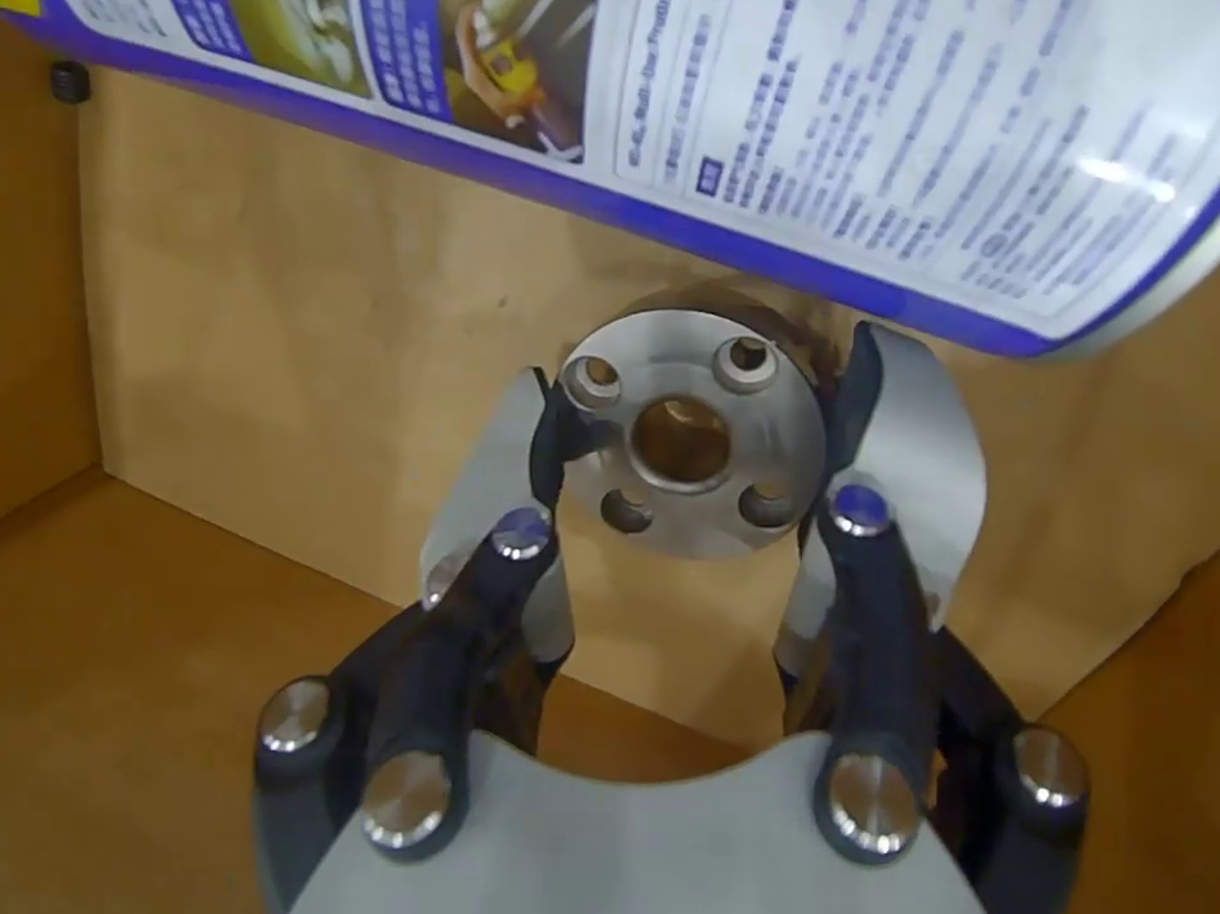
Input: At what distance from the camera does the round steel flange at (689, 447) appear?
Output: 110 mm.
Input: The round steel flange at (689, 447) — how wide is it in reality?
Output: 38 mm.
